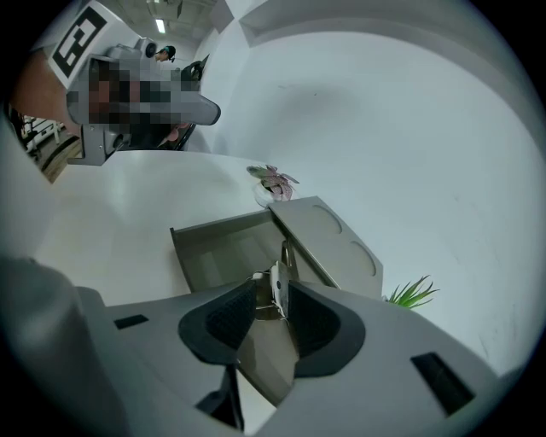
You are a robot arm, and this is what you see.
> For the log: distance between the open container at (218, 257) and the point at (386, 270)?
~0.359 meters
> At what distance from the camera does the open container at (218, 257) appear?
~0.158 meters
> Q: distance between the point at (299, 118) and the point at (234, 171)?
~0.274 meters
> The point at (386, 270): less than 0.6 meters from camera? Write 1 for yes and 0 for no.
1
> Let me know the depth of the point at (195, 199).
~0.210 meters
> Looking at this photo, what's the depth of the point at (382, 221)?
~0.236 meters
